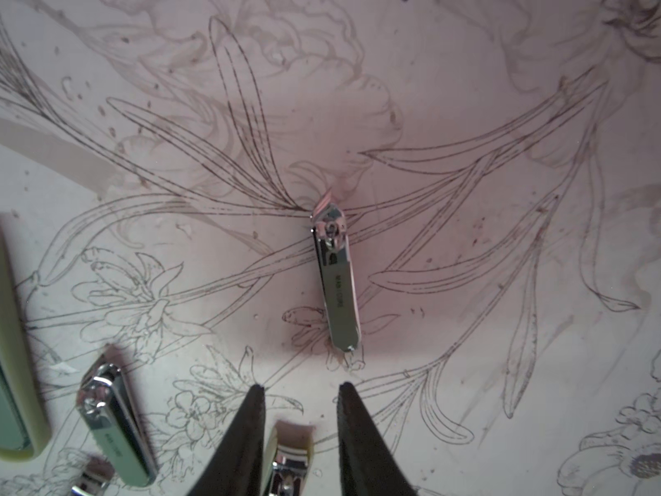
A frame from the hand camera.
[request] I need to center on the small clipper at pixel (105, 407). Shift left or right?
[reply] left
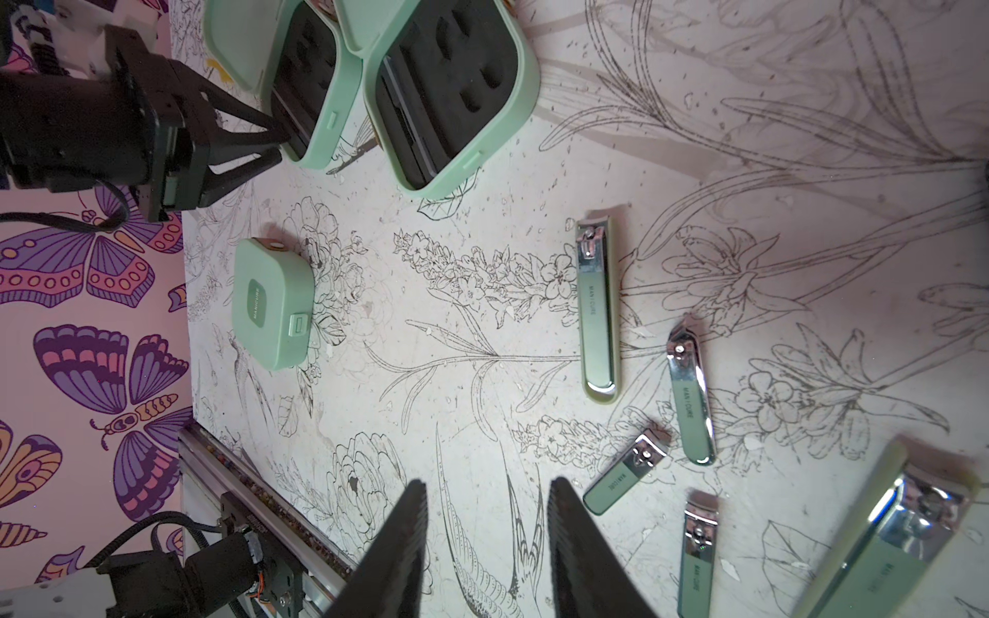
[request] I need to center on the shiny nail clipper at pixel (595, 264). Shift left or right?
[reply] right
